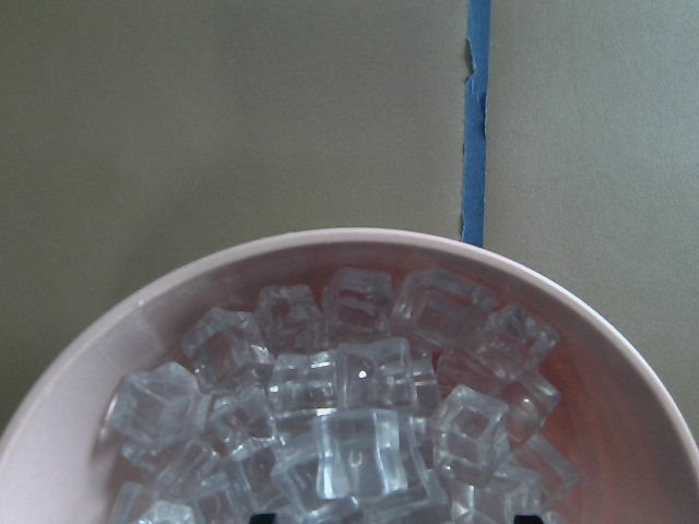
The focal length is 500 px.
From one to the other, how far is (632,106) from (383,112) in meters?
0.114

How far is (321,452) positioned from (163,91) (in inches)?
6.46

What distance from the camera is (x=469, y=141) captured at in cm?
22.6

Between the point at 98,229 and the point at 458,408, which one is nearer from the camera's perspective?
the point at 458,408

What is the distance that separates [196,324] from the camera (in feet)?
0.573

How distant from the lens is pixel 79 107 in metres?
0.218

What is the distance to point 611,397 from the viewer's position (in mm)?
153

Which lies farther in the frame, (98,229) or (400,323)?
(98,229)

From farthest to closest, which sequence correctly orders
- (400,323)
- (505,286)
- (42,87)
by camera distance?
(42,87) → (400,323) → (505,286)

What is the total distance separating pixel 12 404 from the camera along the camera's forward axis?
0.222 meters

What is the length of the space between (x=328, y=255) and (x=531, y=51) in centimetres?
14.8

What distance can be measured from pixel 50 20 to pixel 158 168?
0.078 m

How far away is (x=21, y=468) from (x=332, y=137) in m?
0.163

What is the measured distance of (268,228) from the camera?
0.734 ft

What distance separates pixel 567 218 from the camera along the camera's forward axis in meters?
0.230

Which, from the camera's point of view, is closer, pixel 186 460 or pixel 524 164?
pixel 186 460

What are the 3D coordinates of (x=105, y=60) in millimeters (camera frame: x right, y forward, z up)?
(-106, 217, 86)

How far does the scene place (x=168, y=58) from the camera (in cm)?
21.9

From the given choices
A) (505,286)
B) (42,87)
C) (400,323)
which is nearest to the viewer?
(505,286)

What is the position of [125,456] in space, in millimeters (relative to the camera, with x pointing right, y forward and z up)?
(-81, 181, -71)

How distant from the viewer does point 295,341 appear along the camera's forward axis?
0.592 ft

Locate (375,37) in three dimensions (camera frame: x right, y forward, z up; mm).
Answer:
(11, 222, 98)

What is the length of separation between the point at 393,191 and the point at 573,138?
3.36 inches
